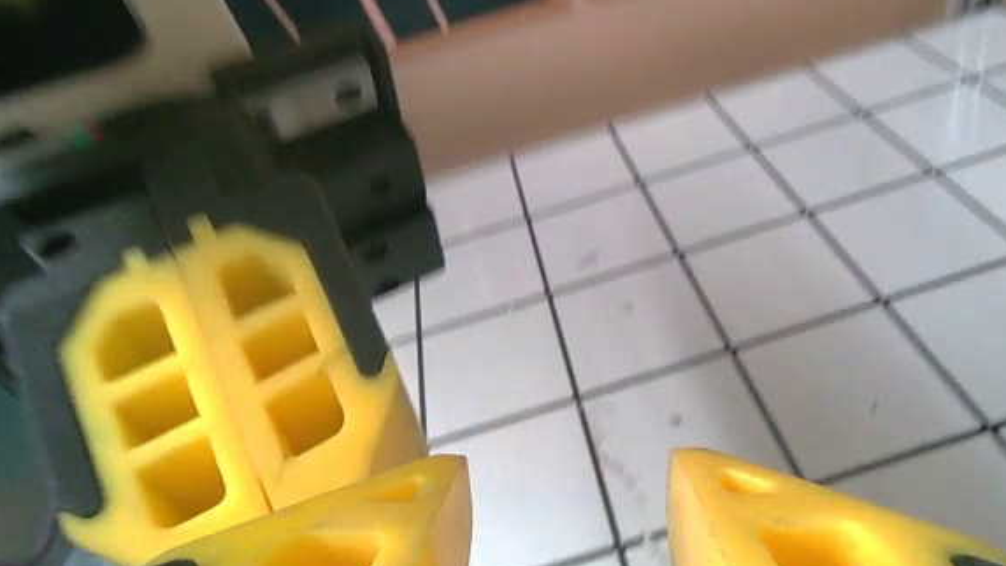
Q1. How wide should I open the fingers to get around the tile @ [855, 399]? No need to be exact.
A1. 9 centimeters

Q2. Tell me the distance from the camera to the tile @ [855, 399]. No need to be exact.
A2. 38 centimeters

